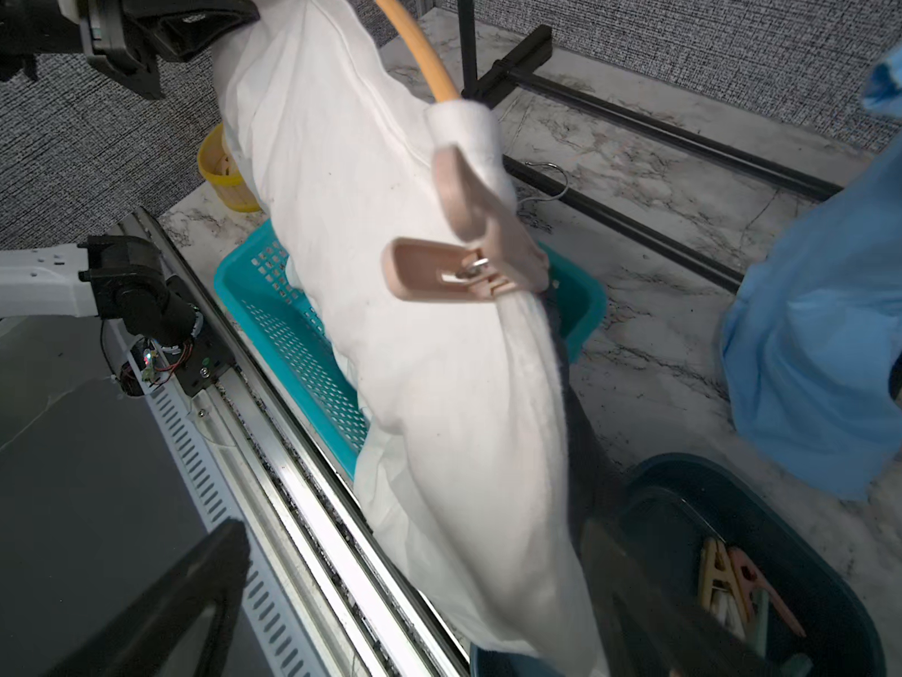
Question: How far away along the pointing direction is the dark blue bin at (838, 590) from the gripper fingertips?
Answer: around 9.1cm

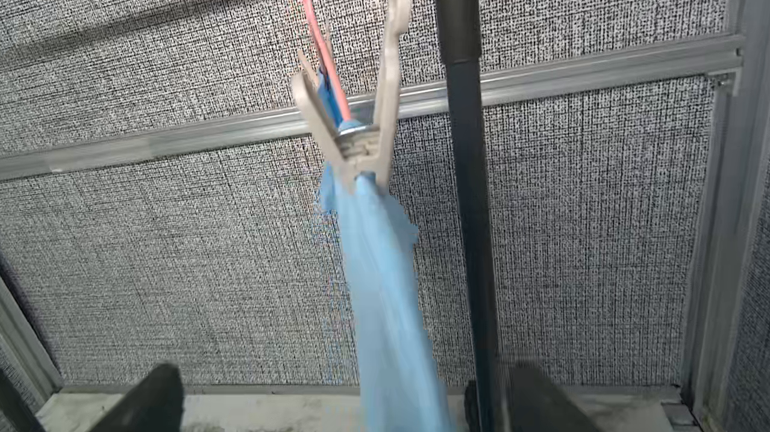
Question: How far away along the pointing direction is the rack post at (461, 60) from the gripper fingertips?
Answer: around 19.4cm

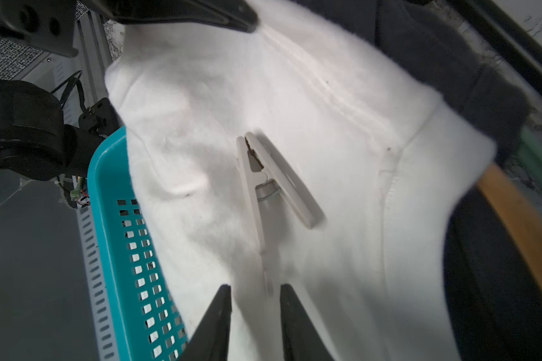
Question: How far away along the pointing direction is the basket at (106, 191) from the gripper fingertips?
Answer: around 10.8cm

